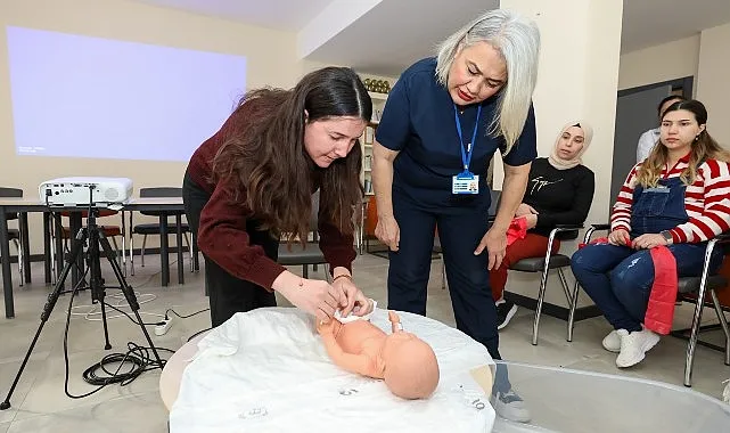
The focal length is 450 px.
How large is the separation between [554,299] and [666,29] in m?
3.70

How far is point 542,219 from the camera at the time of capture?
2.44 metres

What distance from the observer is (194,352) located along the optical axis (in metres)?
1.03

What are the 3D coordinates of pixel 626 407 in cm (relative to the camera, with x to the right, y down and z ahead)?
(74, 54, 128)

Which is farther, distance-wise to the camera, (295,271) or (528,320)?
(295,271)

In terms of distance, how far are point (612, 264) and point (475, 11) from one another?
2.77 metres

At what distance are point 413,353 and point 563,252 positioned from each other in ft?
7.10

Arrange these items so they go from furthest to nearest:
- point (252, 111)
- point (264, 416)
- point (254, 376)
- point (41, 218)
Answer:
1. point (41, 218)
2. point (252, 111)
3. point (254, 376)
4. point (264, 416)

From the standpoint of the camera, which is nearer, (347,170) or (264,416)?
(264,416)

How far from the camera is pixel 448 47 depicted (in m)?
1.36

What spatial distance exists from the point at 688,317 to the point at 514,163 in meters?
2.21

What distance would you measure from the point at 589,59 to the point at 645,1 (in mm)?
2311

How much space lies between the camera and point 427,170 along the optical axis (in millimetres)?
1524

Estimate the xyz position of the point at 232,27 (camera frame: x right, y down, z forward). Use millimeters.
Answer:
(-1536, -2192, 5246)

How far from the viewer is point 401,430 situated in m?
0.75

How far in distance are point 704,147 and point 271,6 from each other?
4.12m

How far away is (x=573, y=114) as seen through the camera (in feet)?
8.30

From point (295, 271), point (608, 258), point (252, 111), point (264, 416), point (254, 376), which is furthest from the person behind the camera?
point (295, 271)

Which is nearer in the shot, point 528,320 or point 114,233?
point 528,320

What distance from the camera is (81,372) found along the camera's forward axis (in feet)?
6.32

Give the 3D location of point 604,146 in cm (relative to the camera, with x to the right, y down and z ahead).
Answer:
(138, -40, 260)

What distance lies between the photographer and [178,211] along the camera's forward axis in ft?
11.3

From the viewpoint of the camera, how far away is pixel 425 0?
3775mm
